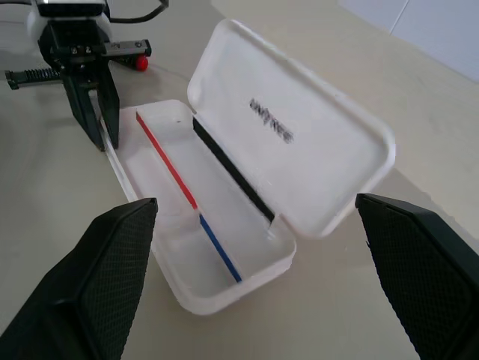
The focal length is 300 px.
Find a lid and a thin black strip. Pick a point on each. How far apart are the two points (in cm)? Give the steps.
Lid: pixel (310, 150), depth ≈ 22.8 cm
Thin black strip: pixel (202, 133), depth ≈ 29.0 cm
Gap across the image ≈ 9.3 cm
Depth gap = 29.0 - 22.8 = 6.2 cm
Total distance = √(gap across the image² + depth gap²) = √(9.3² + 6.2²) = 11.2 cm
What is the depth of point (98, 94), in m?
0.266
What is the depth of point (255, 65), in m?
0.253
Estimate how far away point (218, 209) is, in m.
0.243
